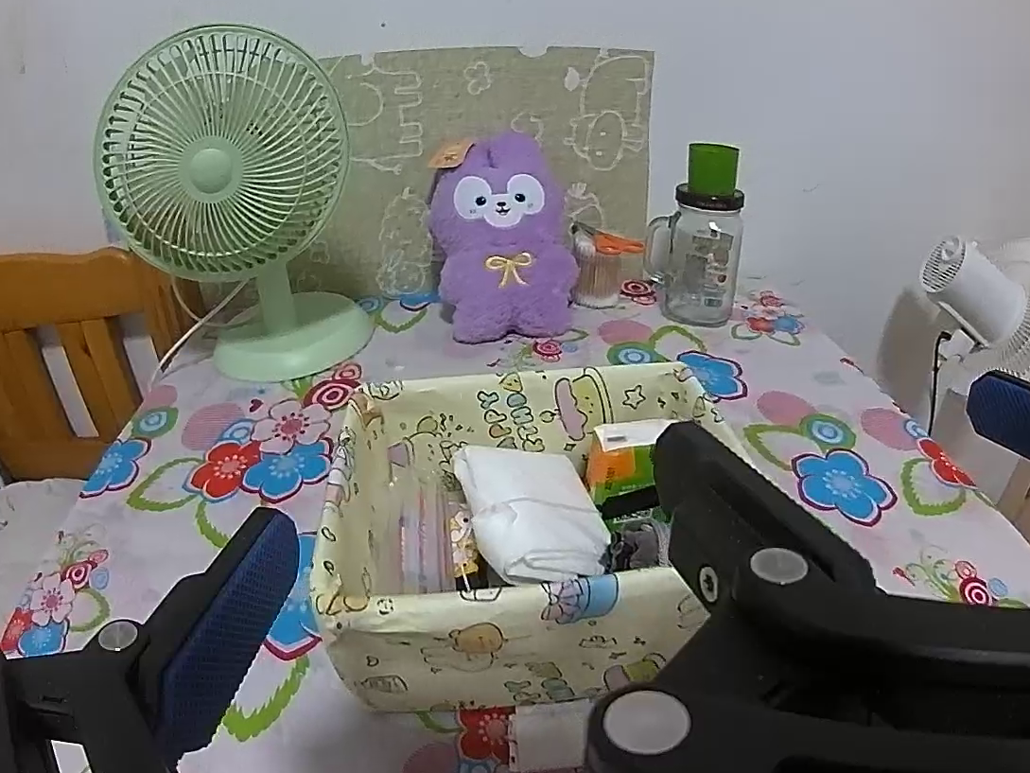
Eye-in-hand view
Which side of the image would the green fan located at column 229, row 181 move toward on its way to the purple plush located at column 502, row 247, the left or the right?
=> right
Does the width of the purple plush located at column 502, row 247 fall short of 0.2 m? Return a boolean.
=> true
